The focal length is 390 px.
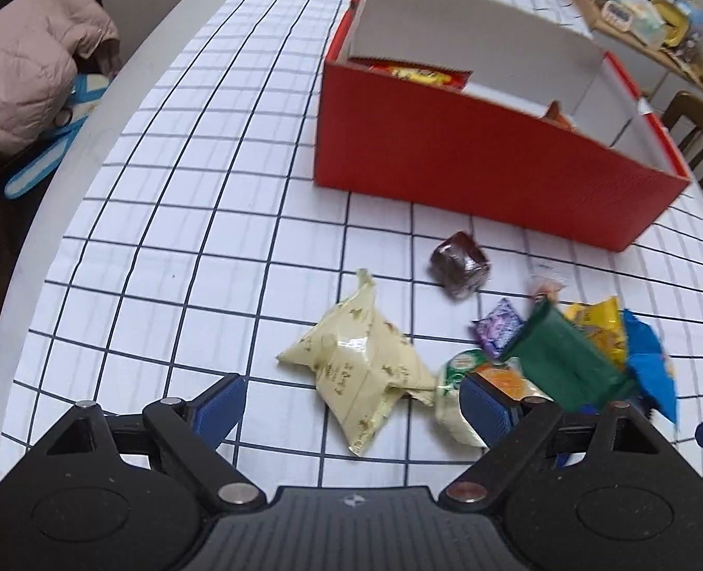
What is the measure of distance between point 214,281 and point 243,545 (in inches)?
8.26

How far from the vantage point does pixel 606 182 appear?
0.729 ft

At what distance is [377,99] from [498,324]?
158 millimetres

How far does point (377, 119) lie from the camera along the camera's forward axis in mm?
219

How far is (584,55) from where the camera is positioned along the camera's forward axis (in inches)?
12.39

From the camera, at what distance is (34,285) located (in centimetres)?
21.8

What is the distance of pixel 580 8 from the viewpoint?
0.598m

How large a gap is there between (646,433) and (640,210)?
248 mm

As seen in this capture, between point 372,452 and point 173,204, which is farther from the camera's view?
point 173,204

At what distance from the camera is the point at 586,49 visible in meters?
0.307

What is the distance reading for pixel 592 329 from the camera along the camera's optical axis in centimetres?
21.8

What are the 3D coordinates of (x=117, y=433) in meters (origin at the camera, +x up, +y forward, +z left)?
(-0.038, 0.082, 0.060)

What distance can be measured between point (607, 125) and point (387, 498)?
415 millimetres

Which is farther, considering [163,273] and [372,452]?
[163,273]

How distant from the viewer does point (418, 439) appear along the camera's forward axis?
0.686ft

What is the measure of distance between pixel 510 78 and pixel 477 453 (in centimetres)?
38.5

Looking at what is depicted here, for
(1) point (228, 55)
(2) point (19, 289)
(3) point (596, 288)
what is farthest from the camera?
(1) point (228, 55)

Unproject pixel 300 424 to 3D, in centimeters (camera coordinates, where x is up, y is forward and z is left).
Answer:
(-7.7, 20.6, 2.8)

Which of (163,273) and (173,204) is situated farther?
(173,204)

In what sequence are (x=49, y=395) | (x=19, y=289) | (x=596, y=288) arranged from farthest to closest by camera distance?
(x=596, y=288) → (x=19, y=289) → (x=49, y=395)

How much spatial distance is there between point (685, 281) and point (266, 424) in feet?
1.371

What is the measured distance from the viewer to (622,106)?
285 mm

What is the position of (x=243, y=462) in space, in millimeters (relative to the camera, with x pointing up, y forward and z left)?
(-97, 192, 59)
